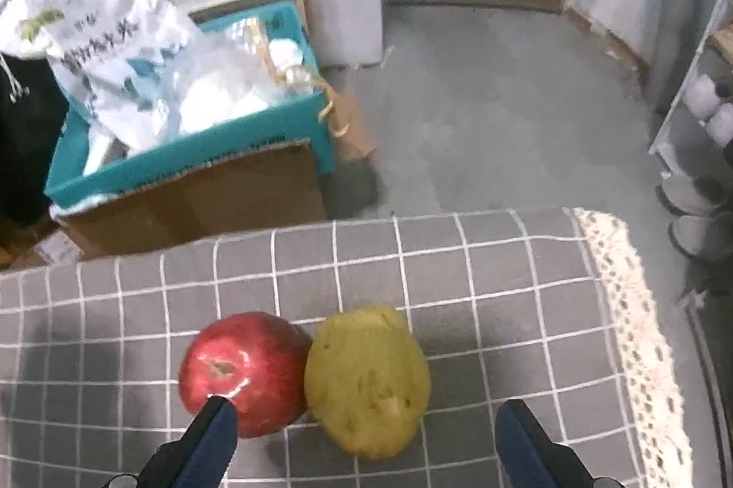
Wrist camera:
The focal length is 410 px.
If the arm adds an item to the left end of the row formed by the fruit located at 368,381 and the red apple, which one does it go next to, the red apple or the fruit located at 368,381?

the red apple

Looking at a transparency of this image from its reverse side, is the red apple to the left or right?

right

